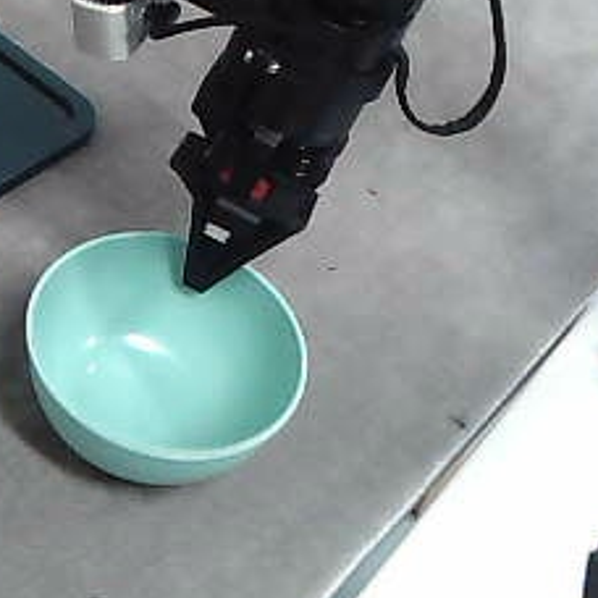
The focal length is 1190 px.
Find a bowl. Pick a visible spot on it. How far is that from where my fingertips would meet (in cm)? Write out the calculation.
Where the fingertips would meet: pixel (158, 580), depth ≈ 12.3 cm
Bowl: pixel (166, 384), depth ≈ 54.2 cm
Forward = object depth - fingertip depth = 54.2 - 12.3 = 41.9 cm
Right of the fingertips ≈ 0.7 cm
Down from the fingertips ≈ 1.1 cm
Straight-line distance = √(forward² + right² + down²) = √(41.9² + 0.7² + 1.1²) = 41.9 cm
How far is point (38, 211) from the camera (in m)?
0.612
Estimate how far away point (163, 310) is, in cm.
54.8
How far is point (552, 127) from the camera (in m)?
0.760
